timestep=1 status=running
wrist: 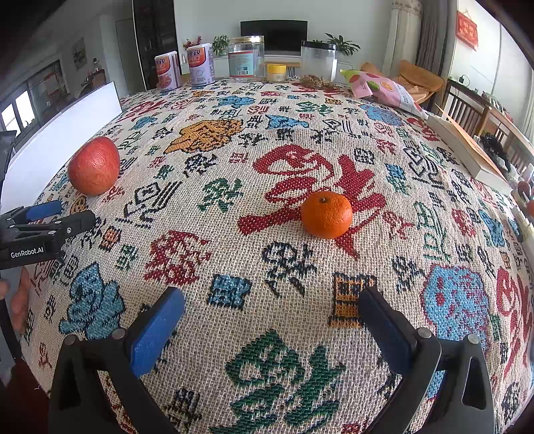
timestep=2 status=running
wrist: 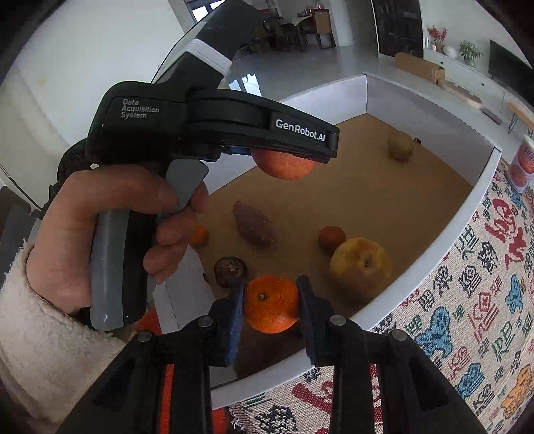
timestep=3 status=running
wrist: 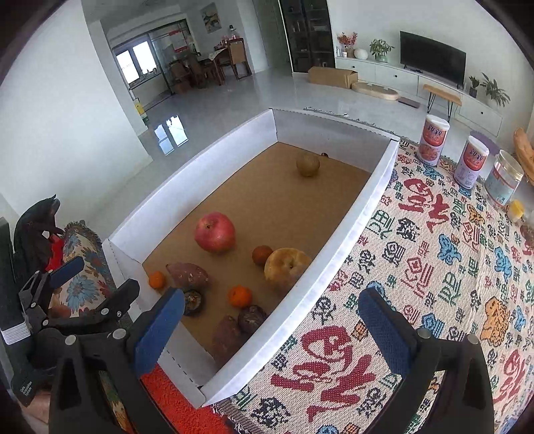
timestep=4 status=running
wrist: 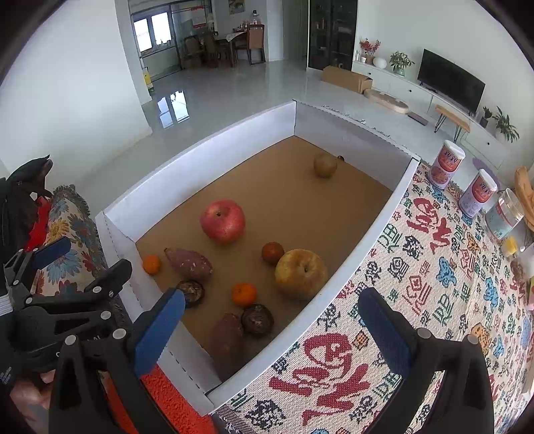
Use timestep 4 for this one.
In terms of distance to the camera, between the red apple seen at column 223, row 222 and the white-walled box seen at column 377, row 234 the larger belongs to the red apple.
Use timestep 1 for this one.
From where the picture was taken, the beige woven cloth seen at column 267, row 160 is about 19 cm away.
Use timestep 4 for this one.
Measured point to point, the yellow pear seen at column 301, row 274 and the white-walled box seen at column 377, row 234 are 10 cm apart.
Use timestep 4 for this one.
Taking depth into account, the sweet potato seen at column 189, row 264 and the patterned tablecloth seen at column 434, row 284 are 39 cm apart.
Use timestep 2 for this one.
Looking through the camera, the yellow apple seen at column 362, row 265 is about 17 cm away.
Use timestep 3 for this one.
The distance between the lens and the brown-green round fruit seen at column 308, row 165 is 37 cm.
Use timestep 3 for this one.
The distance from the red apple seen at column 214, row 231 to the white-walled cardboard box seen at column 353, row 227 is 18 cm.
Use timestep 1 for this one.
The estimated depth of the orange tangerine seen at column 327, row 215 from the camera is 12 cm.
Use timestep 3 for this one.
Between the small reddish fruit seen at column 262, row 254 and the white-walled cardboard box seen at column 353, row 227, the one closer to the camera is the white-walled cardboard box.
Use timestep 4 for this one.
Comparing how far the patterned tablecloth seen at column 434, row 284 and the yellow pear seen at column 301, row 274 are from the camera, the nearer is the yellow pear.
